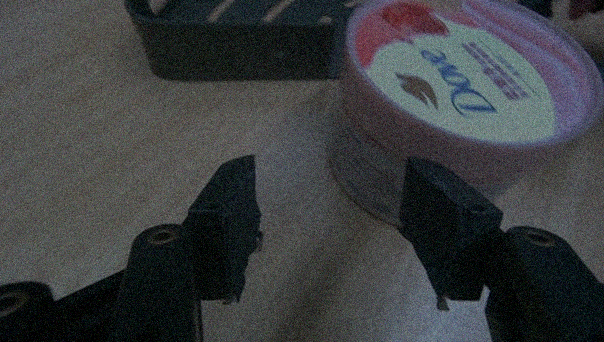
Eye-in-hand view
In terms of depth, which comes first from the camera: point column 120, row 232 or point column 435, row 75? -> Point column 435, row 75
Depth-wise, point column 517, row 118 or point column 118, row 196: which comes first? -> Point column 517, row 118
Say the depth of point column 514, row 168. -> 10.7 cm
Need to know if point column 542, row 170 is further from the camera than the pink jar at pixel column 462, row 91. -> Yes
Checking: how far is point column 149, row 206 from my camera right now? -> 15.4 cm
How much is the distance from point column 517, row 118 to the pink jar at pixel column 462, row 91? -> 2.0 cm
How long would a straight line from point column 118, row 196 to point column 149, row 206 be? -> 1.8 cm
